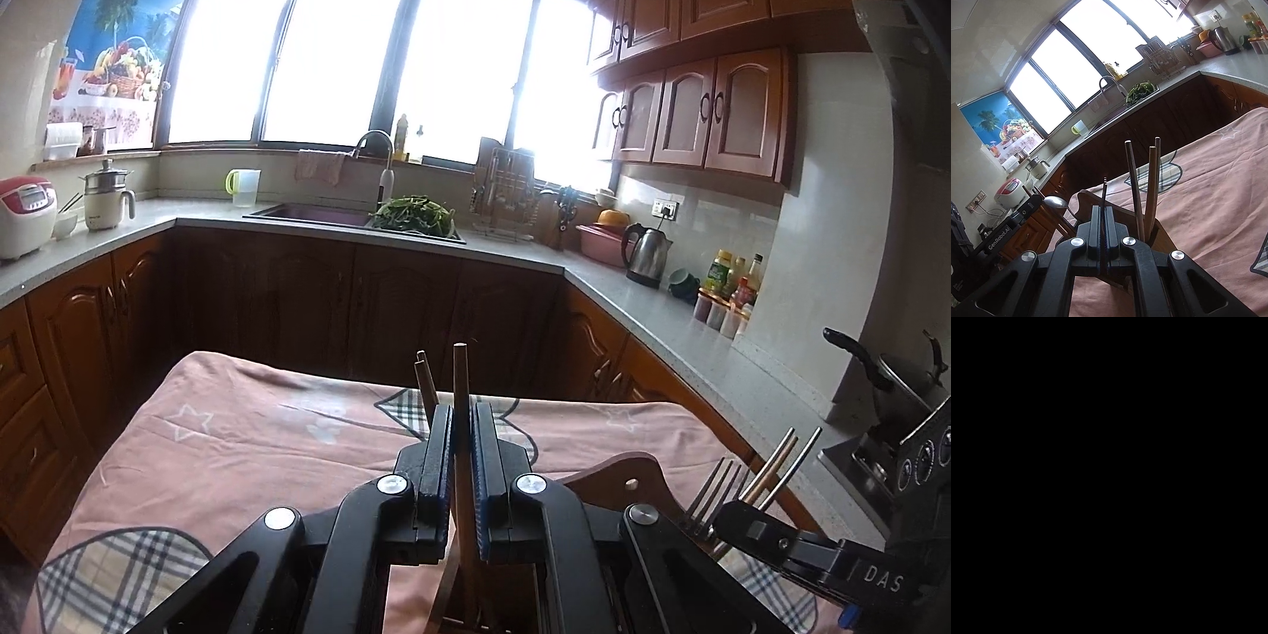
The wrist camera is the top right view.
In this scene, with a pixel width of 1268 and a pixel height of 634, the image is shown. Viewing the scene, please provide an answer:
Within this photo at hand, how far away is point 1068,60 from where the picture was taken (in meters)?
1.72

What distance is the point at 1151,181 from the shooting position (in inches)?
4.25

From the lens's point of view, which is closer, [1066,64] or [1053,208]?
[1053,208]

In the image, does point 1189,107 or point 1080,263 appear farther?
point 1189,107

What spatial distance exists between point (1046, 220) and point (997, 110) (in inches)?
70.58

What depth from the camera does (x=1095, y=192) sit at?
0.57m

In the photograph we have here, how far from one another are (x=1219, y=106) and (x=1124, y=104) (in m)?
0.99

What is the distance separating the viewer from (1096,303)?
19.6cm

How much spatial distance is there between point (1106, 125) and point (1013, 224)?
1212 mm

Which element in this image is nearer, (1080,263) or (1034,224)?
(1080,263)

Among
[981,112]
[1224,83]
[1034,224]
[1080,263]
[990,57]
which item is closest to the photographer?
[1080,263]

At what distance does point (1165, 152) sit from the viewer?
1.29m

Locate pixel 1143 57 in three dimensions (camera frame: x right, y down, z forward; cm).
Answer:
(32.7, -95.1, 124.6)

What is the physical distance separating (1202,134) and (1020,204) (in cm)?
158.8

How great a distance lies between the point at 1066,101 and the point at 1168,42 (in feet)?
4.91

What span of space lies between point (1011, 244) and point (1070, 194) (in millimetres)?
714

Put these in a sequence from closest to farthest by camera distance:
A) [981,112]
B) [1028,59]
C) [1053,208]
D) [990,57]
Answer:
[1053,208] → [990,57] → [981,112] → [1028,59]

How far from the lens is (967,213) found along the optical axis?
95.5 centimetres

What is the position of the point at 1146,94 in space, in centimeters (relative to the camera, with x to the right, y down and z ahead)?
(31.3, -54.3, 123.7)

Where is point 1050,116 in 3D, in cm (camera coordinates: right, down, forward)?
(-88.0, -64.2, 222.8)

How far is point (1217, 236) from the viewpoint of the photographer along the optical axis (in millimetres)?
181

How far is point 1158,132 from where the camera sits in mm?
1206

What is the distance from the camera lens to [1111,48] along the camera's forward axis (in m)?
1.54
